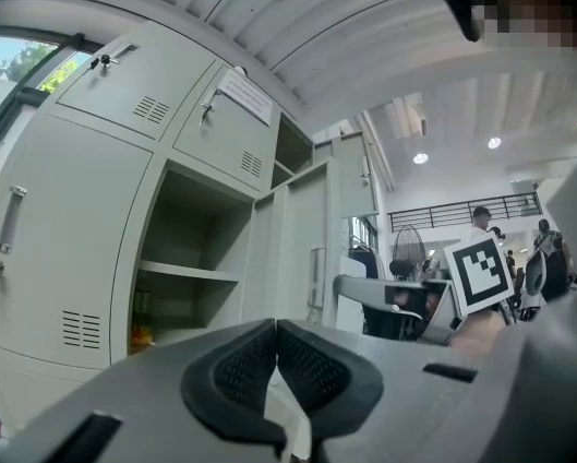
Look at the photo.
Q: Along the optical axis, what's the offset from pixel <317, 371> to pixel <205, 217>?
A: 61.8 cm
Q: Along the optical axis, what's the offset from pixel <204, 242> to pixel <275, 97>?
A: 65.1 cm
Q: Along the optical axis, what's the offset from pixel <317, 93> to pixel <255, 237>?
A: -98.0 cm
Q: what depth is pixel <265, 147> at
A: 51.0 cm
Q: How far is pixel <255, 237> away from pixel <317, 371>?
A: 37.4 cm
